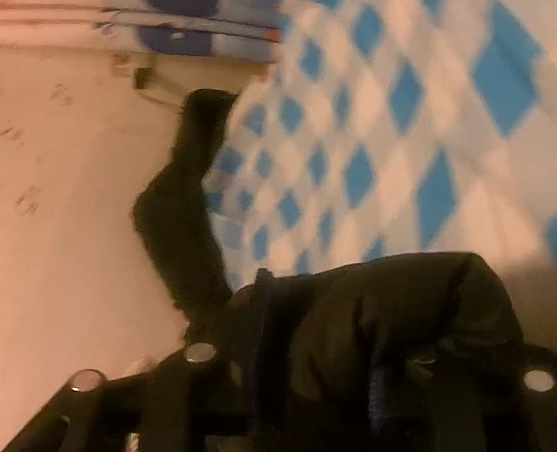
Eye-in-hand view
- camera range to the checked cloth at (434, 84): 236mm
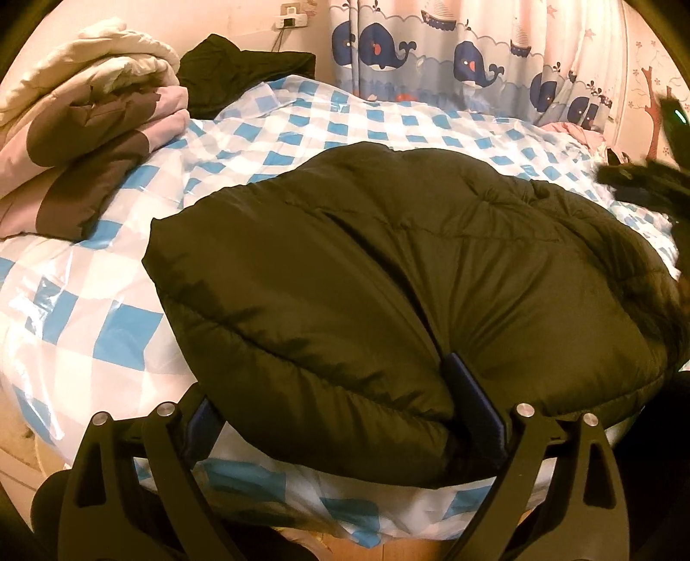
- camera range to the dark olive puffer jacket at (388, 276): 118mm
